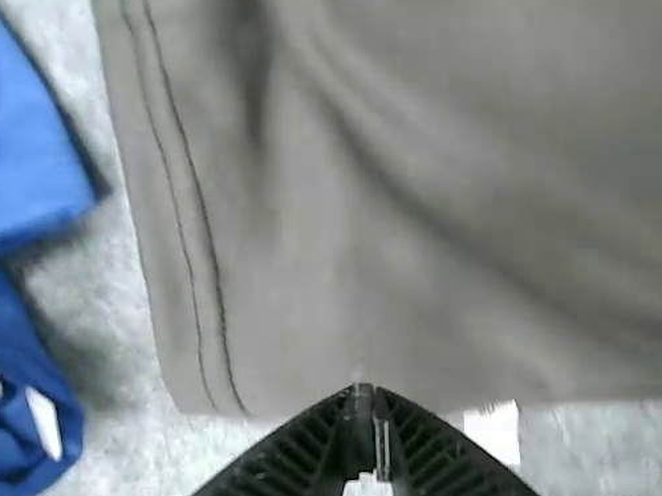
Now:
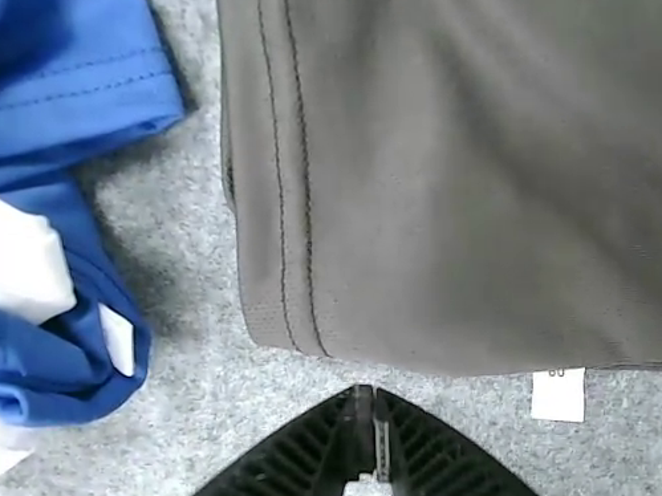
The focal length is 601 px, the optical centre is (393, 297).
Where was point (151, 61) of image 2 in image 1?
[60, 155]
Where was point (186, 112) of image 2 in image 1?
[98, 197]
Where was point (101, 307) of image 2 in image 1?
[28, 391]
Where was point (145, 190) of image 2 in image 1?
[71, 273]
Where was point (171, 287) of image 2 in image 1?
[104, 362]
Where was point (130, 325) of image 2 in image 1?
[54, 406]
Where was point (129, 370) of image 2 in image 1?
[56, 450]
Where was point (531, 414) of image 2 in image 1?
hidden
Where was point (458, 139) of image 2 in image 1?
[363, 197]
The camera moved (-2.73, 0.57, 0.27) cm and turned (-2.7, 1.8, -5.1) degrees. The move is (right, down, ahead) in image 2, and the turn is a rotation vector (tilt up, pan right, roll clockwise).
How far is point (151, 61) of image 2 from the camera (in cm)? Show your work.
In image 1: (60, 155)
Lens distortion: small
With the camera's turn undone = (60, 155) rotated by (2.7, -1.8, 5.1) degrees = (46, 91)
Disparity in x = 46 - 151 = -105 px
Pixels from centre = 46 - 393 = -347 px
Depth = (focal length × move right - pixels from centre × move ahead) / disparity = (601 × (-2.73) - (-347) × 0.27) / (-105) = (-1640.73 - (-93.69)) / (-105) = -1547.04 / (-105) = 14.7 cm
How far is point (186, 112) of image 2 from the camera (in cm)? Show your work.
In image 1: (98, 197)
Lens distortion: small
With the camera's turn undone = (98, 197) rotated by (2.7, -1.8, 5.1) degrees = (83, 138)
Disparity in x = 83 - 186 = -103 px
Pixels from centre = 83 - 393 = -310 px
Depth = (focal length × move right - pixels from centre × move ahead) / disparity = (601 × (-2.73) - (-310) × 0.27) / (-103) = (-1640.73 - (-83.7)) / (-103) = -1557.03 / (-103) = 15.1 cm
